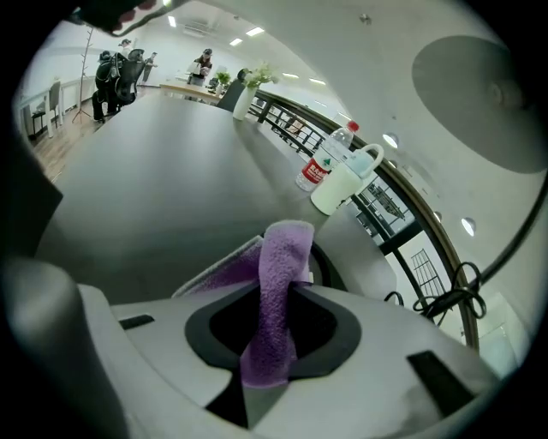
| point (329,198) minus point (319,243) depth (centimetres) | 6.7 |
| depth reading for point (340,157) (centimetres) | 29.6 |
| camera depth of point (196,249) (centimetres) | 12.7 |
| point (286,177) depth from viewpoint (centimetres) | 37.3 |
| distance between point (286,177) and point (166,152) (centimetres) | 30.6 |
